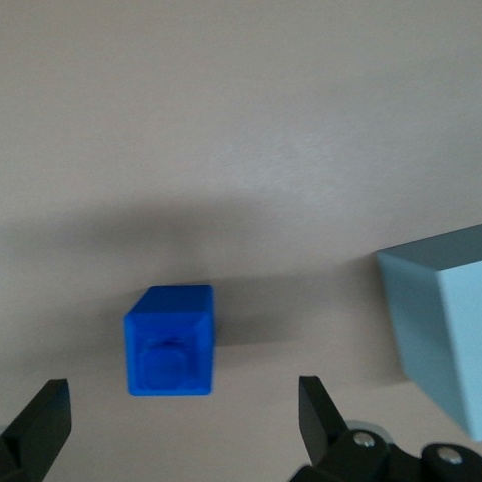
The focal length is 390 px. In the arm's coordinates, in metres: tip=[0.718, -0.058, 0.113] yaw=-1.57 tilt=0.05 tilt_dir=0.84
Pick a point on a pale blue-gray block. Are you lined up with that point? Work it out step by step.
Pale blue-gray block: pixel (456, 286)
Spot straight below the gripper: (197, 336)
Error right in the picture ≈ 0.128 m
Error up in the picture ≈ 0.025 m
Picture right, in the arm's axes = (cos(yaw), sin(yaw)) = (cos(-1.57), sin(-1.57)) = (0.001, -1.000)
Picture up, in the arm's axes = (-sin(yaw), cos(yaw)) = (1.000, 0.001)
Move = error right × picture right + error up × picture up = 0.128 × (0.001, -1.000) + 0.025 × (1.000, 0.001) = (0.025, -0.128) m
New position = tip + move = (0.718, -0.058) + (0.025, -0.128) = (0.743, -0.186) m
Length of the move = √(0.025² + (-0.128)²) = 0.130 m
Lined up (within 0.02 m)? 0.130 ≥ 0.02, so no
